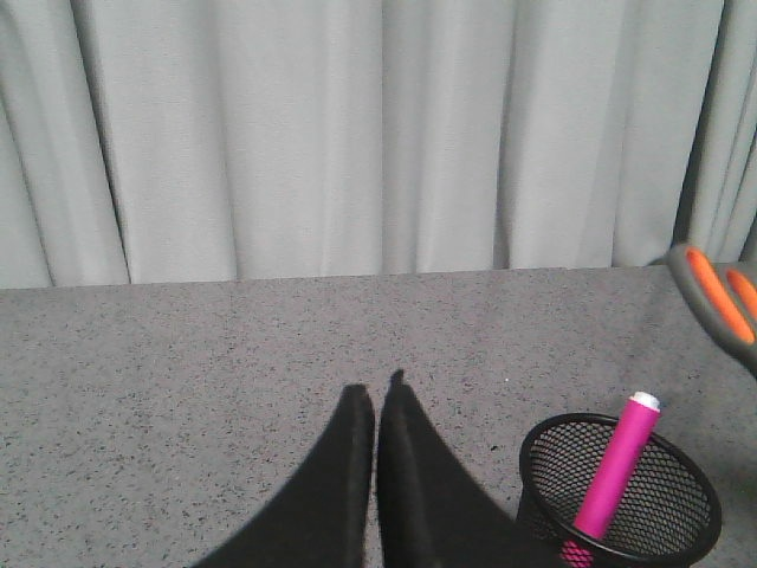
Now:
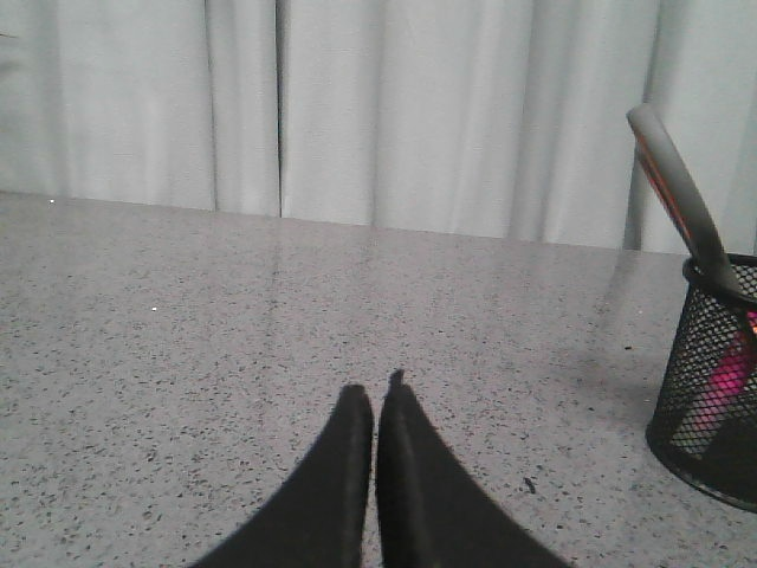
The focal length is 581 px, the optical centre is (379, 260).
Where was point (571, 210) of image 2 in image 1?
[442, 234]
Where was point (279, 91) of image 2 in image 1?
[102, 150]
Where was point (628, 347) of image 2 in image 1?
[498, 438]
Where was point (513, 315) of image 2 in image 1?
hidden
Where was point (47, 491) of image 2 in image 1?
out of view
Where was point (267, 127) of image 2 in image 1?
[95, 192]
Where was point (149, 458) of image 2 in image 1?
out of view
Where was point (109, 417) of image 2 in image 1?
out of view
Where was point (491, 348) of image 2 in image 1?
hidden
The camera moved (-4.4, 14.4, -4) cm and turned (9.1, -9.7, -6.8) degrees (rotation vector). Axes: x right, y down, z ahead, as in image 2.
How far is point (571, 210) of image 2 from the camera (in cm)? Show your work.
Same point in image 1: (442, 234)
Lens distortion: small
Without the rotation = (442, 234) rotated by (-9.1, 9.7, 6.8) degrees = (542, 341)
Parallax in y = 341 - 210 = 131 px
Pixels from centre = 341 - 260 = 81 px
Depth = (focal length * move down - pixels from centre * move ahead) / parallax = (581 * 14.4 - 81 * (-4)) / 131 = (8366.4 - (-324)) / 131 = 8690.4 / 131 = 66.3 cm
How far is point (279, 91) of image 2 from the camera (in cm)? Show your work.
Same point in image 1: (102, 150)
Lens distortion: small
Without the rotation = (102, 150) rotated by (-9.1, 9.7, 6.8) degrees = (227, 224)
Parallax in y = 224 - 91 = 133 px
Pixels from centre = 224 - 260 = -36 px
Depth = (focal length * move down - pixels from centre * move ahead) / parallax = (581 * 14.4 - (-36) * (-4)) / 133 = (8366.4 - 144) / 133 = 8222.4 / 133 = 61.8 cm
